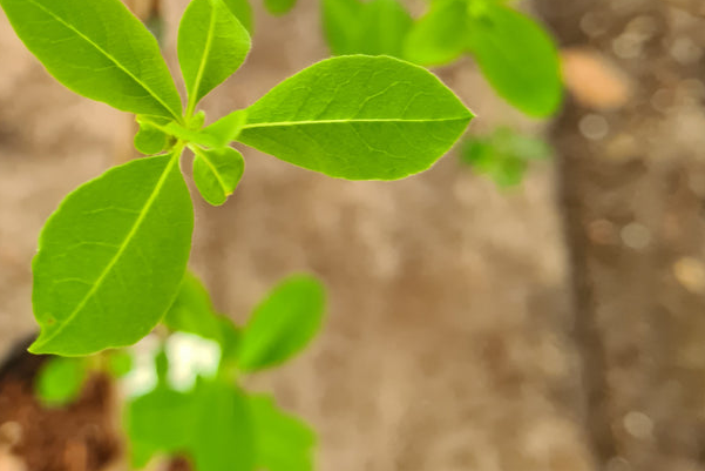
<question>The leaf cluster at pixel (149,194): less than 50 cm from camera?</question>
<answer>yes</answer>
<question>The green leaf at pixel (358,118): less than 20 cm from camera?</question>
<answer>no</answer>
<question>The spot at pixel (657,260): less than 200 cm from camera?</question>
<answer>yes</answer>
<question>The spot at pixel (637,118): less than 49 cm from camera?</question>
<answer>no</answer>
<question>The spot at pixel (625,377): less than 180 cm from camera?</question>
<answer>yes</answer>
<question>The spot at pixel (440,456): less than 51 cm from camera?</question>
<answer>no</answer>
